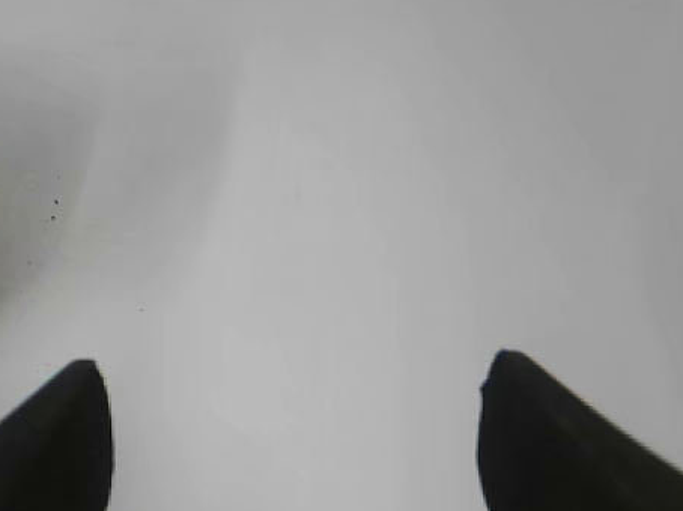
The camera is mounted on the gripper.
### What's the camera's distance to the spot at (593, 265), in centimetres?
Approx. 40.1 centimetres.

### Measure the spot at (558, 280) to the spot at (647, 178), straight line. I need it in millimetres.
Approx. 96 millimetres.

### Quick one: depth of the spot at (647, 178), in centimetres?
Approx. 43.9 centimetres.

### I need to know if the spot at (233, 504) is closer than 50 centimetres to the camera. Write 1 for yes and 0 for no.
1

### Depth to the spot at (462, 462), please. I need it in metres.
Approx. 0.335 metres.

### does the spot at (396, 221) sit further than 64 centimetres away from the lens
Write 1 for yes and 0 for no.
0

